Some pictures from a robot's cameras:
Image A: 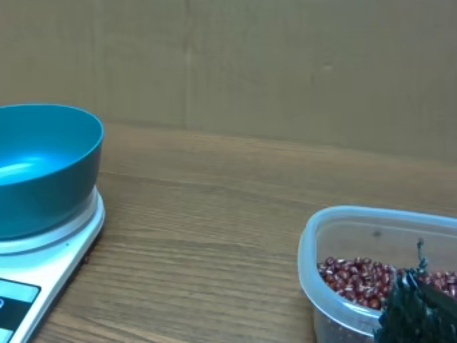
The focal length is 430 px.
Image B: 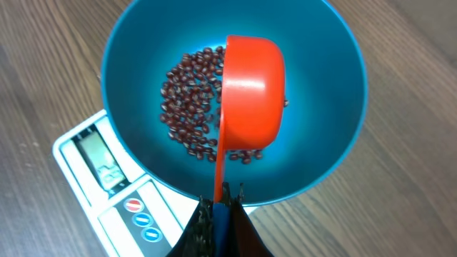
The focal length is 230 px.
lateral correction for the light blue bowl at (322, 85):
2.9 inches to the right
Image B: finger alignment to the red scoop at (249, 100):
0.4 inches to the right, 1.5 inches up
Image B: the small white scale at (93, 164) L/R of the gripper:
left
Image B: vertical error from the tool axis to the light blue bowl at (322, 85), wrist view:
1.0 inches up
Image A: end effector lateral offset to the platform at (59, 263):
3.9 inches to the left
